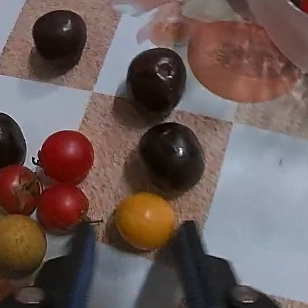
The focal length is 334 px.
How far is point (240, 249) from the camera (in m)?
0.123
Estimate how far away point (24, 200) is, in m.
0.132
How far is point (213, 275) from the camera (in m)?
0.091
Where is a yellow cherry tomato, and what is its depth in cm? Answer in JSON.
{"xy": [144, 221], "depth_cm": 11.7}
